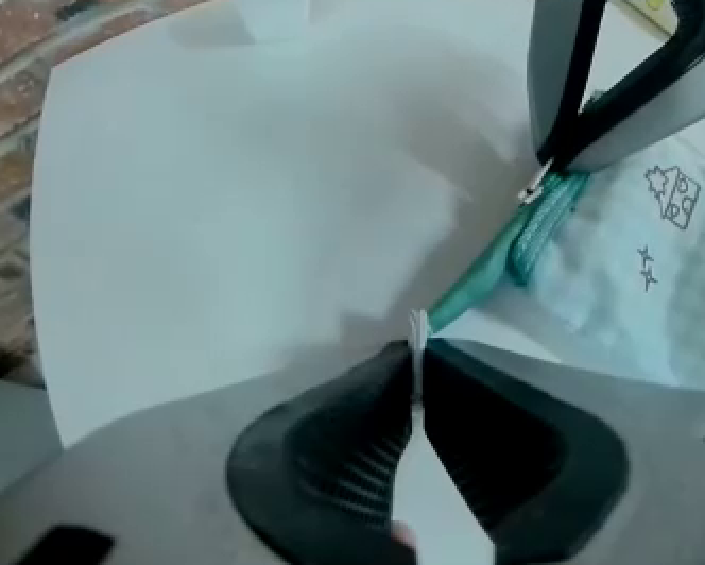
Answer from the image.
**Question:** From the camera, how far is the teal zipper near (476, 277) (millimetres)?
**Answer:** ~113mm.

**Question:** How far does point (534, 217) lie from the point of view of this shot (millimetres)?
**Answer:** ~105mm.

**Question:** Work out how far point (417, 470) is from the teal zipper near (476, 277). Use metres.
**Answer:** ~0.071m.

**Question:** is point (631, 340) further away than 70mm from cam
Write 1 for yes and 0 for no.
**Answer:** 1

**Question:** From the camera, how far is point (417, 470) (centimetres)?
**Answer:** ~10.8cm.

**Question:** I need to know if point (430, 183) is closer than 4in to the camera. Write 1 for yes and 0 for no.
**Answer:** 0

